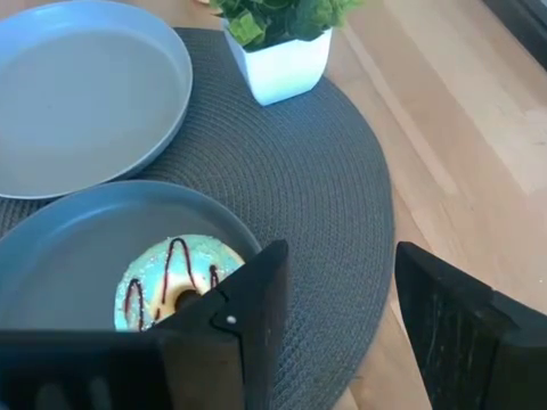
<question>If the photo is rotated 90 degrees clockwise, which ends up farther right: the plant or the cream donut?</question>
<answer>the plant</answer>
<question>Of two statements, 'the cream donut is left of the centre' and 'the cream donut is right of the centre', which is false, the first or the second?</question>
<answer>the second</answer>
<question>Is a small leftward camera yaw a good way to centre the cream donut?</question>
<answer>yes</answer>
<question>If you swept your eyes up from the bottom edge of the picture, which of the plant or the cream donut would you come to first?</question>
<answer>the cream donut</answer>
